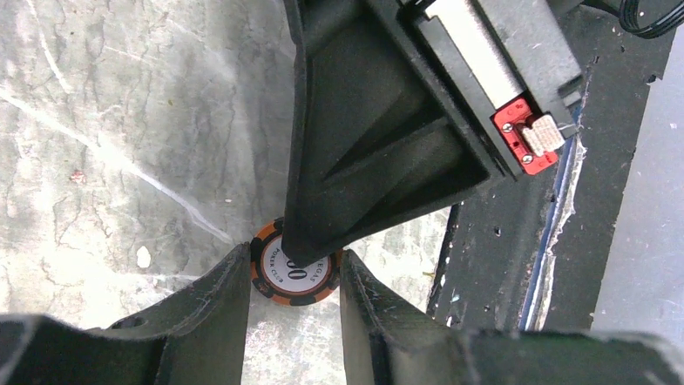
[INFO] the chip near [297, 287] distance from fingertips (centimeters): 1.4
